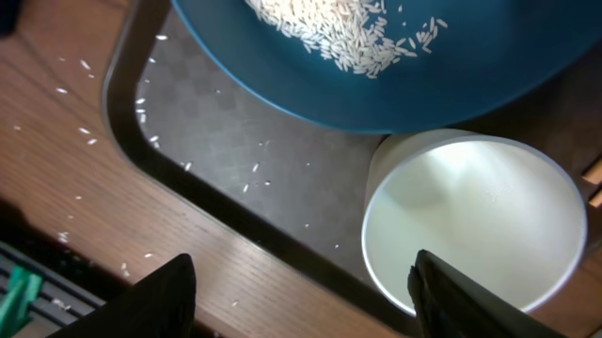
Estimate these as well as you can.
What is the vector from the point where the gripper's fingertips close together to the white cup? Camera axes: x right, y up, z backward. Unit: centimeters.
Answer: (9.8, 2.2, -9.0)
